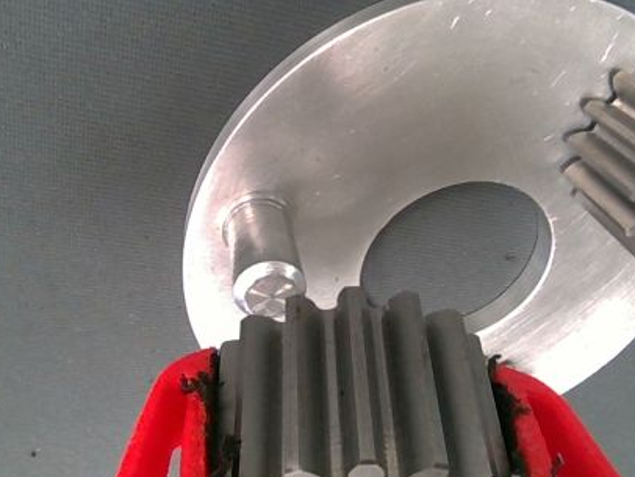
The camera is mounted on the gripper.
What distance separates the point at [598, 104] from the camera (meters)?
About 0.140 meters.

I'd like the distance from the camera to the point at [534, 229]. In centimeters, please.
About 16.9 centimeters.

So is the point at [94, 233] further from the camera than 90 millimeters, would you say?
Yes

